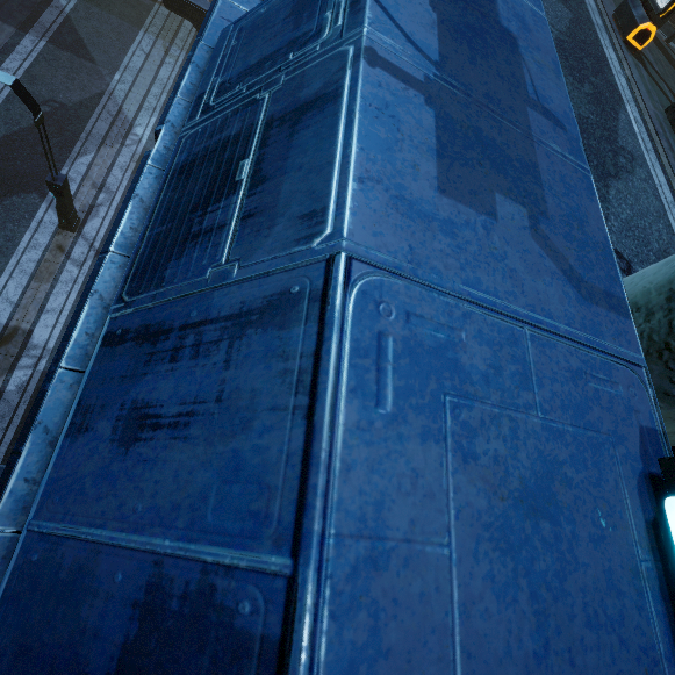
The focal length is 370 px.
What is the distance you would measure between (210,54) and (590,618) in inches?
114

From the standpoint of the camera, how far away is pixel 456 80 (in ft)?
4.85

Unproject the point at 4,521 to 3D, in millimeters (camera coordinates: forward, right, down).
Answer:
(1062, -962, 532)

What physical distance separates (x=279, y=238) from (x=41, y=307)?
1580 cm

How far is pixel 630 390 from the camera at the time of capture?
119 centimetres

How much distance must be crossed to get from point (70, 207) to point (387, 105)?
16293 mm

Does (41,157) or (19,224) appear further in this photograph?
(41,157)

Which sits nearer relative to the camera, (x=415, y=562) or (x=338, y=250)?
(x=415, y=562)

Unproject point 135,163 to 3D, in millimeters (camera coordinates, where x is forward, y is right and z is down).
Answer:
(16794, -8969, -7700)

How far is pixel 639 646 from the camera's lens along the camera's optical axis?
0.82 metres

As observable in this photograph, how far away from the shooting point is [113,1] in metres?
19.8

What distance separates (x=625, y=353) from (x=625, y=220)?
7485mm

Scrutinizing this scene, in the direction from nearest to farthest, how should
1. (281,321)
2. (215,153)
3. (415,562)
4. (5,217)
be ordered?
1. (415,562)
2. (281,321)
3. (215,153)
4. (5,217)

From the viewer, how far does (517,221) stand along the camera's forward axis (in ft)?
4.21

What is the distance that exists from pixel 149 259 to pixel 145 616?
108cm

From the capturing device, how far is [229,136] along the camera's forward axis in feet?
4.81

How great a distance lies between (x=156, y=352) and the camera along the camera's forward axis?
107cm

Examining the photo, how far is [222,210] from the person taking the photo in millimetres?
1242

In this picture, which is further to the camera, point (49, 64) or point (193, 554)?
point (49, 64)

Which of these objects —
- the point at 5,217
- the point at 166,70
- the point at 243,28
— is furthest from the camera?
the point at 166,70

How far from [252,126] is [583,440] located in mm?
1511

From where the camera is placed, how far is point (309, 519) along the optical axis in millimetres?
632

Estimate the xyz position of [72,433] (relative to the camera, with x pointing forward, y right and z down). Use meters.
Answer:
(1.09, -0.78, 0.29)
